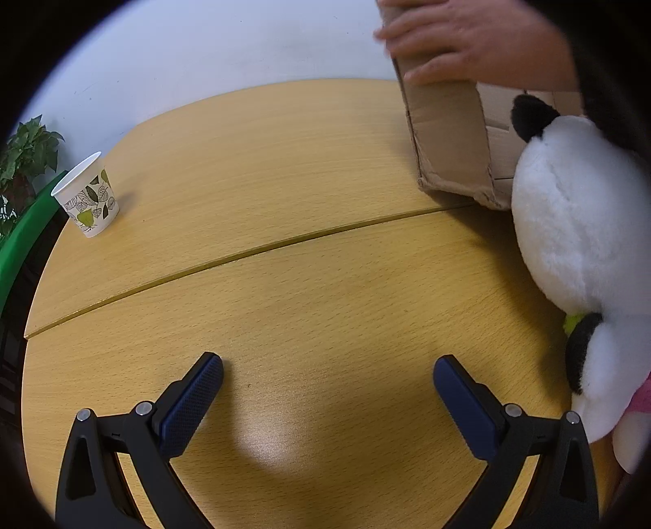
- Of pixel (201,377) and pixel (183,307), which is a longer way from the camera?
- The more distant is pixel (183,307).
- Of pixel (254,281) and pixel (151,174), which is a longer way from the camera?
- The more distant is pixel (151,174).
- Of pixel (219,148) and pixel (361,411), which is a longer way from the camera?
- The more distant is pixel (219,148).
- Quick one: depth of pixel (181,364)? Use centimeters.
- 10.5 cm, roughly.
